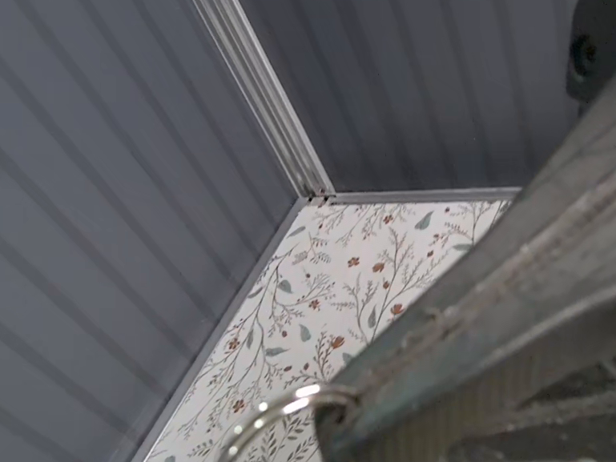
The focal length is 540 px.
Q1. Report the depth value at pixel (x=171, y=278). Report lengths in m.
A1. 0.692

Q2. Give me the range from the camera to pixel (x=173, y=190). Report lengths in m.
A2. 0.699

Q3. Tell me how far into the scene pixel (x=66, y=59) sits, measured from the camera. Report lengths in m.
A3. 0.606

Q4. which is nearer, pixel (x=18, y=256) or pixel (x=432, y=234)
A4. pixel (x=18, y=256)

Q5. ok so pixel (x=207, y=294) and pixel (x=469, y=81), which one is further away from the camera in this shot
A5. pixel (x=207, y=294)

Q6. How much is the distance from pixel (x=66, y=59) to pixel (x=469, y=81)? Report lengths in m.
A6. 0.421

